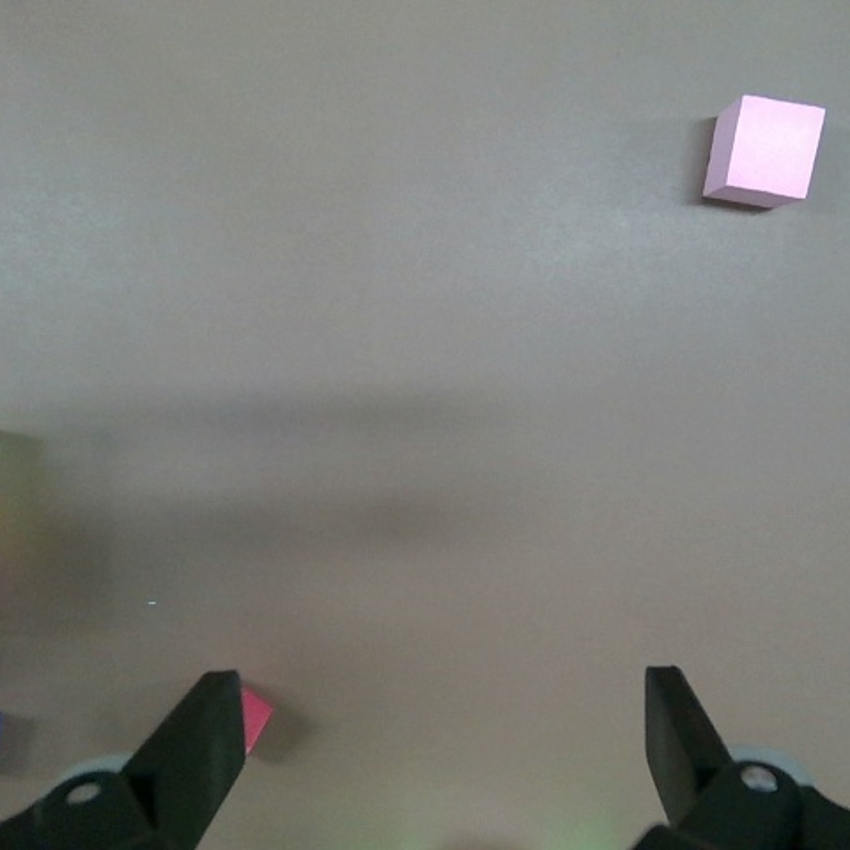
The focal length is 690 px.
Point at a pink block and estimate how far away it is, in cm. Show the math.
Location: (764, 146)
Endpoints: (712, 142), (813, 161)
Apparent span = √((813 − 712)² + (161 − 142)²) = 103 px
True span ≈ 7.4 cm
Depth = focal length × true span / apparent span = 690 × 7.4 / 103 = 49.6 cm
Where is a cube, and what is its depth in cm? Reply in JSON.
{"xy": [257, 709], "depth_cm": 61.3}
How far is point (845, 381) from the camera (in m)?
0.565
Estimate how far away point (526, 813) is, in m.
0.644
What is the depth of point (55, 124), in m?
0.541
